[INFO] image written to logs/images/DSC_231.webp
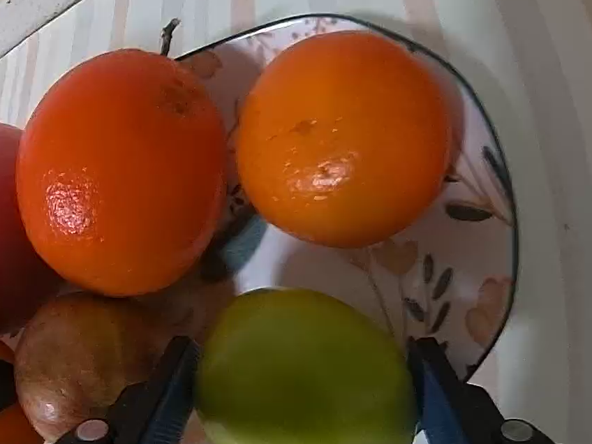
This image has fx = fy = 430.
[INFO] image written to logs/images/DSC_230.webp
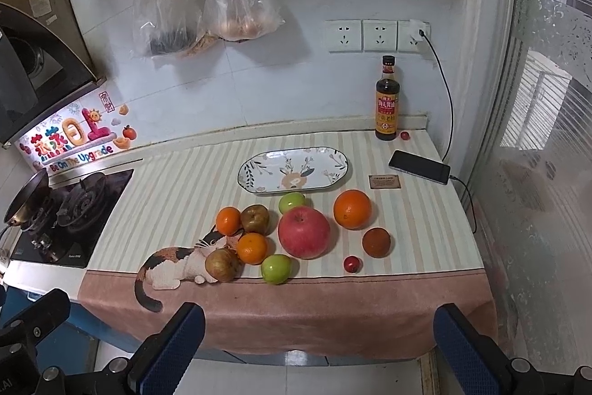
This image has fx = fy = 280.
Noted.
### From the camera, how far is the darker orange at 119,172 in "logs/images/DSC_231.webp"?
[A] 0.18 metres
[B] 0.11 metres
[B] 0.11 metres

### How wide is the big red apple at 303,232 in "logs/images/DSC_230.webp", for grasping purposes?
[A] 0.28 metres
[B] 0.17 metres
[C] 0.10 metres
[C] 0.10 metres

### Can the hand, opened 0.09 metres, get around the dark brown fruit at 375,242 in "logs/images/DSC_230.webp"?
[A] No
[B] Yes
[B] Yes

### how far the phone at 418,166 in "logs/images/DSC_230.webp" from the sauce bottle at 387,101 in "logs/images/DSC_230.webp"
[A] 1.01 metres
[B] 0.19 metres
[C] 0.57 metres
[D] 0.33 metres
[B] 0.19 metres

